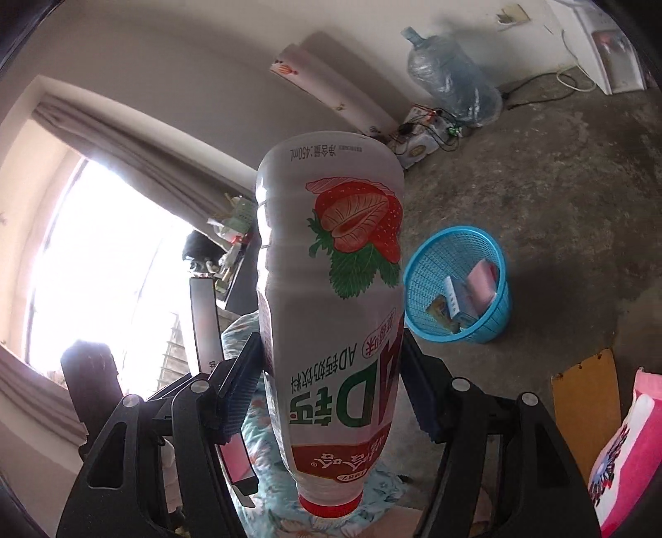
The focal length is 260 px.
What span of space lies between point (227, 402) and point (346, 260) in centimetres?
6.4

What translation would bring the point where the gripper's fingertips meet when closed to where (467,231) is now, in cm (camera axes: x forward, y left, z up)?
(34.9, -29.4, 12.4)

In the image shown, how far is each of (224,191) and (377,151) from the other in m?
1.595

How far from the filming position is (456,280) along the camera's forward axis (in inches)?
23.68

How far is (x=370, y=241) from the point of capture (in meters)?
0.088

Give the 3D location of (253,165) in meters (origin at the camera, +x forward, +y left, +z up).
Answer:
(1.192, 0.384, 0.555)

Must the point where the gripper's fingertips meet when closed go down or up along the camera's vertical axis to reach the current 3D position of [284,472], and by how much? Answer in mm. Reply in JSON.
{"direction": "down", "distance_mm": 224}

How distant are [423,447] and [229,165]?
148.8 centimetres

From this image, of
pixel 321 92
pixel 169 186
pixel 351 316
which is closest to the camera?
pixel 351 316

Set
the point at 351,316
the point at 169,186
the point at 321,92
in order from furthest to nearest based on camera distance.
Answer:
the point at 169,186 → the point at 321,92 → the point at 351,316

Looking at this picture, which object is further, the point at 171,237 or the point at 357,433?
the point at 171,237

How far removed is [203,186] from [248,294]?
2.462 ft

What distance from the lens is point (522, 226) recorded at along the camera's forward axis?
553 millimetres

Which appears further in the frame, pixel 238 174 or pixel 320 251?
pixel 238 174

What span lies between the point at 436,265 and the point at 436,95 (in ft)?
2.489

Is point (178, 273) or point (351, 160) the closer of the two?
point (351, 160)

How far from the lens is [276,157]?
0.089m

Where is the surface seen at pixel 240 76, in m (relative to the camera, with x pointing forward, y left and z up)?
(1.104, 0.521, 1.162)

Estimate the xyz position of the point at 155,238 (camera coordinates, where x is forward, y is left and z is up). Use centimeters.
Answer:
(222.9, 182.5, 36.8)

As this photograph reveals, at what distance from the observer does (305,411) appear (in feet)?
0.286

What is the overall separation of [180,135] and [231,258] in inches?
29.52

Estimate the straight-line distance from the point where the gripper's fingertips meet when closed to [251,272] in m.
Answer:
1.215

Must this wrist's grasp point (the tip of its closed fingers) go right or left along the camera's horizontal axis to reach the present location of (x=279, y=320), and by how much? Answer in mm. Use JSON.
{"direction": "left", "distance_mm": 18}

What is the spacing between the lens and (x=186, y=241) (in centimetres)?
173.6

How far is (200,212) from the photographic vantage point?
4.616 feet

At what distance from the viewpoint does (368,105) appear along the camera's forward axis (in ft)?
3.496

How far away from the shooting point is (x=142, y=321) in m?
2.021
